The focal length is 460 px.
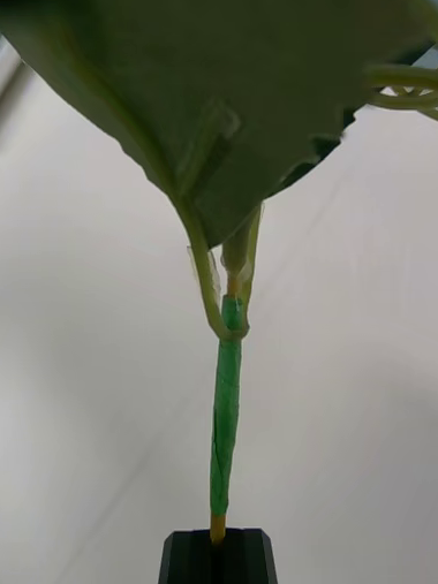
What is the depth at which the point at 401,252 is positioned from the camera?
27.4 cm

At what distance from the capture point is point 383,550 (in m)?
0.23

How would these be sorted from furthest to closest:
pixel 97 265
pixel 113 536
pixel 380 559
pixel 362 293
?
pixel 97 265, pixel 113 536, pixel 362 293, pixel 380 559

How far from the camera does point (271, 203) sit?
13.16 inches

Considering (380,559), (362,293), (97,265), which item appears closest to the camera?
(380,559)

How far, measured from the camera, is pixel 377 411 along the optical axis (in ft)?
0.82

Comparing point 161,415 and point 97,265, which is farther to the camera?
point 97,265

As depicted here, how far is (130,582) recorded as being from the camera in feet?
0.96

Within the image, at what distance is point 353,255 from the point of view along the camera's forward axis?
0.29 metres

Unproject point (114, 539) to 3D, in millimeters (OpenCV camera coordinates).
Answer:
(-74, 176, 309)

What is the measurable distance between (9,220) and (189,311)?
0.967ft

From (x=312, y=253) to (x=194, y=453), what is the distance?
155mm

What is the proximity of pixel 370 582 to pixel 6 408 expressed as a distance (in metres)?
0.34

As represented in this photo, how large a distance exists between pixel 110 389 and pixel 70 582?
0.14 metres

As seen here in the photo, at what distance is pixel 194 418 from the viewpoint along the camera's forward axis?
1.011 feet

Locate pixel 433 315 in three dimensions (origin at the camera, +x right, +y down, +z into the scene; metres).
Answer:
(0.119, 0.013, 0.253)

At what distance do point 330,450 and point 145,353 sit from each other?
6.25 inches

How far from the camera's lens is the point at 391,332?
262 millimetres

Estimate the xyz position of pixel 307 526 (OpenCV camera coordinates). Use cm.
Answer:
(5.0, 13.3, 24.8)

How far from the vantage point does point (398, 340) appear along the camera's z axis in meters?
0.26

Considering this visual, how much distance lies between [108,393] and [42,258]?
0.18 meters

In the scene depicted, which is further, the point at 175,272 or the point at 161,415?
the point at 175,272
